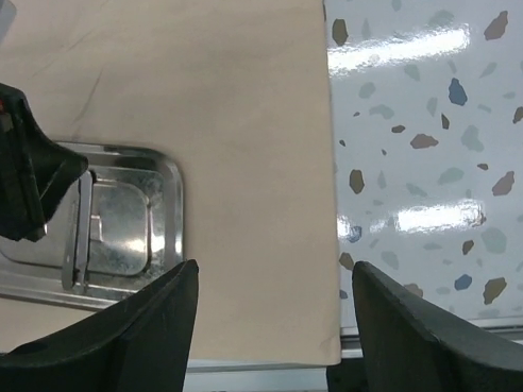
The forward offset of the thin metal instrument at pixel column 79, row 238 from the gripper's fingertips along the approach axis is 16.5cm.
To line up with the thin metal instrument at pixel column 79, row 238, the gripper must shift left.
